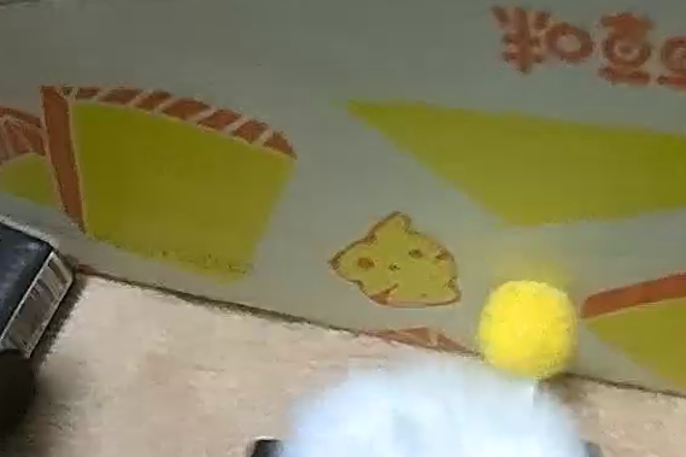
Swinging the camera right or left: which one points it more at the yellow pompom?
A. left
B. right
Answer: B
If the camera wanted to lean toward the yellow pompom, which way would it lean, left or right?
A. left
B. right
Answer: B
